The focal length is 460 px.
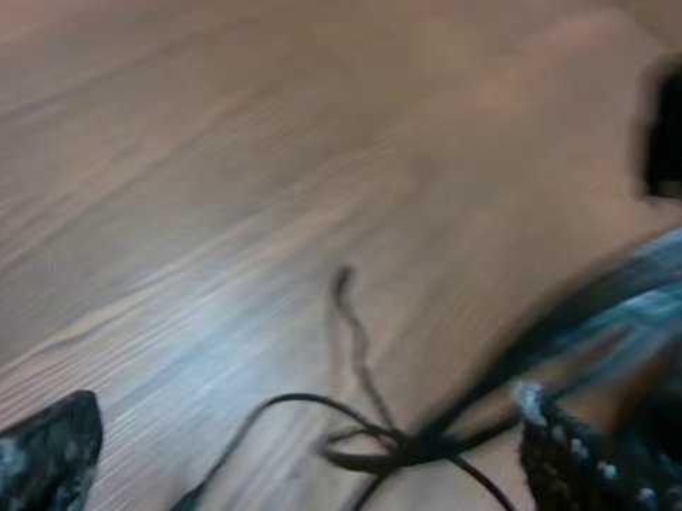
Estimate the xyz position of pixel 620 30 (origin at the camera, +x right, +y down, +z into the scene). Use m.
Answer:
(0.432, -0.349, 0.731)

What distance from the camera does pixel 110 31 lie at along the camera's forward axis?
0.479 meters

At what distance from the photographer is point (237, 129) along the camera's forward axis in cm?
47.0

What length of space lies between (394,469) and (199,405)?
0.165 m

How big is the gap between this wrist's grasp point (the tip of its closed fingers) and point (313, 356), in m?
0.305

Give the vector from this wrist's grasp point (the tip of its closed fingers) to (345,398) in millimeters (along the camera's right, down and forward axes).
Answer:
(9, 86, 293)

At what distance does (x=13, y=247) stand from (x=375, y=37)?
0.465 meters

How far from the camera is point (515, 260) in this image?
494 millimetres

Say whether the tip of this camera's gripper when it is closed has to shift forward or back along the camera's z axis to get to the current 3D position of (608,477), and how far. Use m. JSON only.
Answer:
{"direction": "back", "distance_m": 0.025}

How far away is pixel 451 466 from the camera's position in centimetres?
38.8

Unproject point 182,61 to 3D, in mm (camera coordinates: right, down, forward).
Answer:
(-171, -209, 487)

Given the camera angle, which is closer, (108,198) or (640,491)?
(640,491)

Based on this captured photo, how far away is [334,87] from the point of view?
52.8cm

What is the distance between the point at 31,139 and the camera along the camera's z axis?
15.99 inches

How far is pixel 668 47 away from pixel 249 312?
76.8 cm

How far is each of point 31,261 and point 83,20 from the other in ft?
0.920

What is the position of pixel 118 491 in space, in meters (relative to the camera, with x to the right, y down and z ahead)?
(-0.158, 0.168, 0.317)

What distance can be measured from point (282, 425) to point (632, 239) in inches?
17.95

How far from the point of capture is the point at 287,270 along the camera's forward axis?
16.58 inches

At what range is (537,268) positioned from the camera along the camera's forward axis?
497 millimetres

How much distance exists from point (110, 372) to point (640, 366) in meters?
0.498

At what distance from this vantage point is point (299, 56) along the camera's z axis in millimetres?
534

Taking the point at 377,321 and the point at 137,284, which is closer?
the point at 137,284

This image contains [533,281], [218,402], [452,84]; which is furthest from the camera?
[452,84]

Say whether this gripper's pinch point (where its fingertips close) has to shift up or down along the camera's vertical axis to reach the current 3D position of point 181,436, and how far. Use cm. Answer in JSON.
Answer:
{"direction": "down", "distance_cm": 10.3}

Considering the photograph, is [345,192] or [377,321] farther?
[345,192]

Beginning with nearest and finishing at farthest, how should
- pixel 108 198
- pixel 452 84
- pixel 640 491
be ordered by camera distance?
1. pixel 640 491
2. pixel 108 198
3. pixel 452 84
